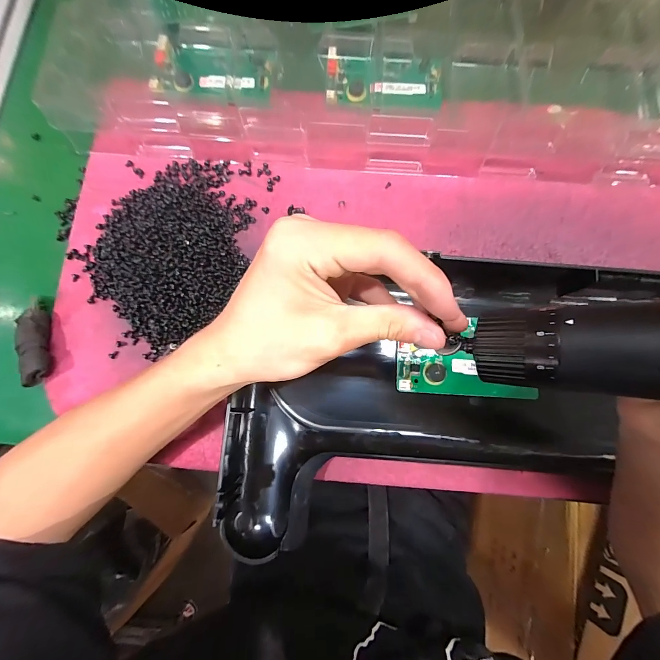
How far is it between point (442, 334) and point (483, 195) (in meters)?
0.195

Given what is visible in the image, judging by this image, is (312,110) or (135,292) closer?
(135,292)

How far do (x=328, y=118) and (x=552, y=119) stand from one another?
0.676ft

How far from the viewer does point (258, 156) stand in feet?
0.914

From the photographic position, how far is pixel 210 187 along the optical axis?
27.5 cm

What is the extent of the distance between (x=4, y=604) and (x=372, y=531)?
0.310 metres

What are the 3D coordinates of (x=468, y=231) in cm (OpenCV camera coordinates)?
(11.8, -8.4, 27.5)

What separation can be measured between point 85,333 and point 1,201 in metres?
0.143

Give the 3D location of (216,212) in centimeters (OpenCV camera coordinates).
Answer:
(-9.5, -9.8, 26.7)

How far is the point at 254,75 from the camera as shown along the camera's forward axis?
29.4 centimetres

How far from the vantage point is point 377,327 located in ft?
0.505

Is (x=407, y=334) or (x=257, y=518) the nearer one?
(x=407, y=334)

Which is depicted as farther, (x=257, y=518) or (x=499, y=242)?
(x=499, y=242)

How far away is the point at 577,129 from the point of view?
0.290m

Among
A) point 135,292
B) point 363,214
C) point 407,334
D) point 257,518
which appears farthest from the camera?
point 363,214

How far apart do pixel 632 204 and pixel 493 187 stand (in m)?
0.125

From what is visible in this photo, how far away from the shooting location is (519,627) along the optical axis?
52.9 cm

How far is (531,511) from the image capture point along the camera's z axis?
22.27 inches

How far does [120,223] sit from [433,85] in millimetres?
300

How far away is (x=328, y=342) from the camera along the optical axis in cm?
15.1

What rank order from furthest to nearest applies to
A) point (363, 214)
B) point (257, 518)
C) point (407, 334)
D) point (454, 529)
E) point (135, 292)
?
point (454, 529) > point (363, 214) > point (135, 292) > point (257, 518) > point (407, 334)

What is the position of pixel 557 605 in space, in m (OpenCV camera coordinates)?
(0.333, 0.403, 0.468)

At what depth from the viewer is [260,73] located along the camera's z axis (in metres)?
0.292
